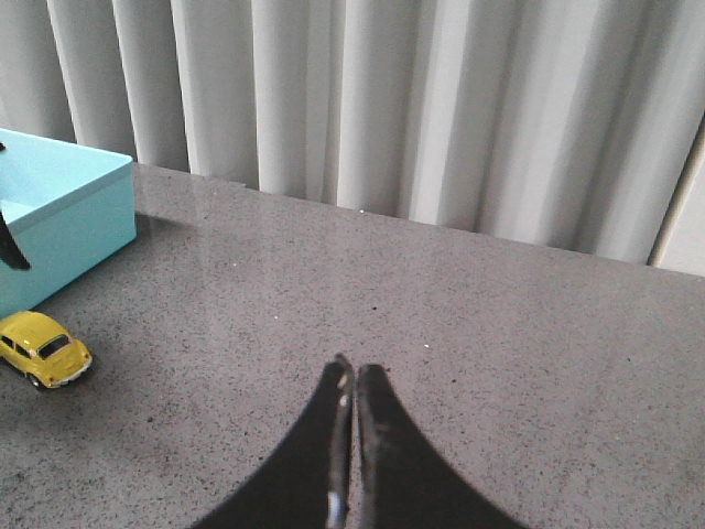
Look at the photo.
### Of the beetle at pixel x=44, y=347 and the box at pixel x=61, y=215, is the latter farther from the camera?
(a) Yes
(b) No
(a)

### Of point x=224, y=283 and point x=22, y=23, is the latter farther from the camera?
(a) Yes
(b) No
(a)

### Of point x=25, y=173 and point x=251, y=444, is the latter farther from the camera?
(a) No
(b) Yes
(a)

### Of point x=425, y=257 and point x=202, y=470, is the latter farther from the camera?
(a) No
(b) Yes
(a)

### What's the camera depth reading for point x=196, y=420?
(a) 0.44 m
(b) 0.73 m
(a)

